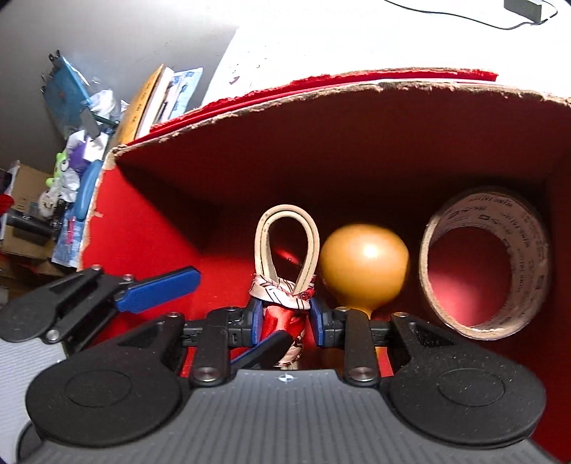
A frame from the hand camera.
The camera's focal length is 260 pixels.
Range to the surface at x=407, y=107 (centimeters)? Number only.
9.1
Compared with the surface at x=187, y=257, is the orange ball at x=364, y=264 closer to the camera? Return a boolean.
True
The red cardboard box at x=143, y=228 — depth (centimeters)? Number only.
18.3
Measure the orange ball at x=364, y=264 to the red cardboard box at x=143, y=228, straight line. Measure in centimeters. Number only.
15.8
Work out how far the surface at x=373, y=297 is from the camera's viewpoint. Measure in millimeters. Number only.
136
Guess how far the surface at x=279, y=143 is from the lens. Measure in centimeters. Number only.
13.2
